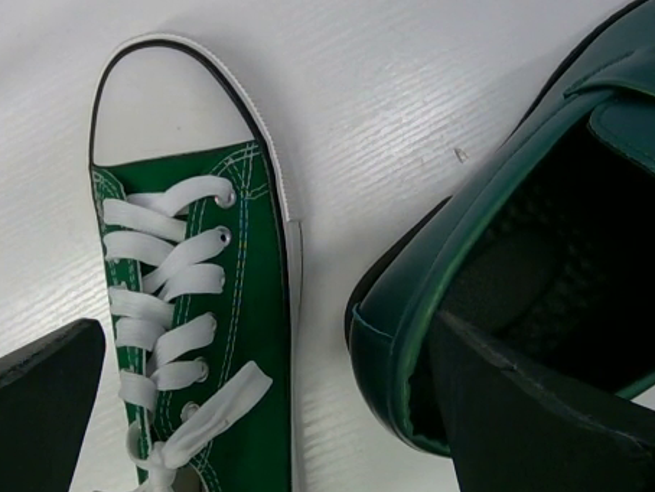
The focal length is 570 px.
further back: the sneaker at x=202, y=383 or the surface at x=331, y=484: The surface at x=331, y=484
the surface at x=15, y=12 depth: 10.7 inches
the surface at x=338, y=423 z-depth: 10.8 inches
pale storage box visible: No
